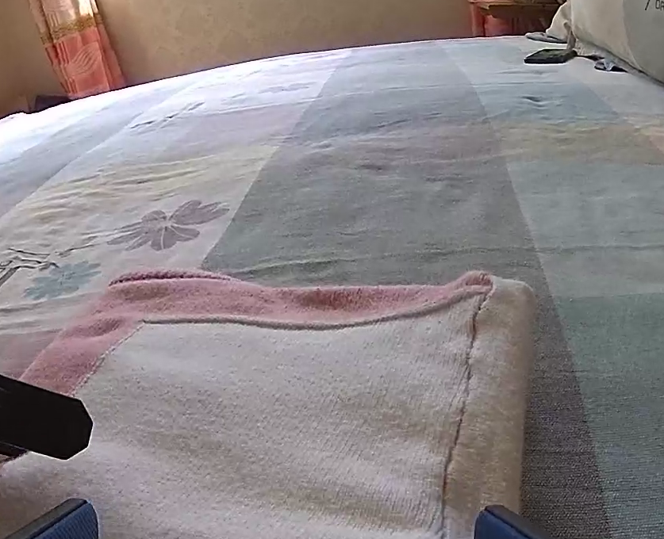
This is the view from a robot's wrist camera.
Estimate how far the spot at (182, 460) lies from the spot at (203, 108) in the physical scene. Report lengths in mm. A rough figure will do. 873mm
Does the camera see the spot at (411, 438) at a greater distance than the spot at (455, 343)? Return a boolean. false
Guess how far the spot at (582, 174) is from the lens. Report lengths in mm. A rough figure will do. 505mm
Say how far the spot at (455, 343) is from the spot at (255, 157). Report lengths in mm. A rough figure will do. 486mm
